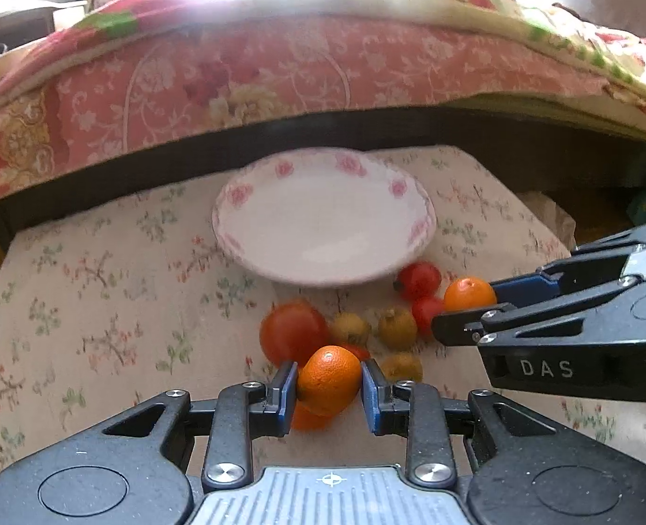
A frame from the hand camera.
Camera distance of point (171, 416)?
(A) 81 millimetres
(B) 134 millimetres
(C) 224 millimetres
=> A
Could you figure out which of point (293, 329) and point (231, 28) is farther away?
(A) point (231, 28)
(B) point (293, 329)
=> A
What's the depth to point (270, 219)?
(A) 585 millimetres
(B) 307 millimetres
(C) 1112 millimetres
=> B
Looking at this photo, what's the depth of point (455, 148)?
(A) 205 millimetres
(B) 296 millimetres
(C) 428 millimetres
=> C
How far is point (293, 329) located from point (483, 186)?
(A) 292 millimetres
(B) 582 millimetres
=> A
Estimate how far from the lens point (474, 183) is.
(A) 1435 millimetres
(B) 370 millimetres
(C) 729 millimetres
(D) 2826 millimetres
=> B
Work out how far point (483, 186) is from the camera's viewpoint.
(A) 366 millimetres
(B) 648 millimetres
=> A
